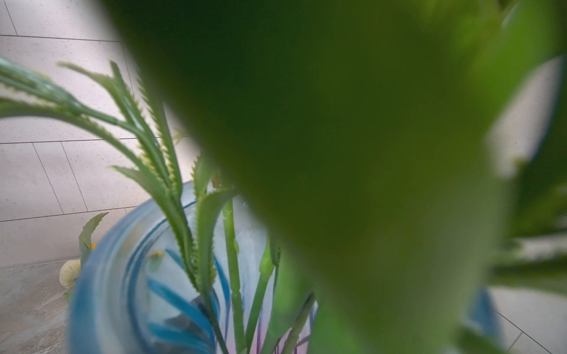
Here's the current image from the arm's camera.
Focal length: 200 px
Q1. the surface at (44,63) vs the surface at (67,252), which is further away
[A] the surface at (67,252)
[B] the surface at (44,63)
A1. A

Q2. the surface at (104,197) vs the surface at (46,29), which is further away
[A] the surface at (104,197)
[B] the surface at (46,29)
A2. A

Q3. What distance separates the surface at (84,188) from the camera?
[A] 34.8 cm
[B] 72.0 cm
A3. A

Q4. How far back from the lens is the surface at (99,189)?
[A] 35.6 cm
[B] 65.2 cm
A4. A

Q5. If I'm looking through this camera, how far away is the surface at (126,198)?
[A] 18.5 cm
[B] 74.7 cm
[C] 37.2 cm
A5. C

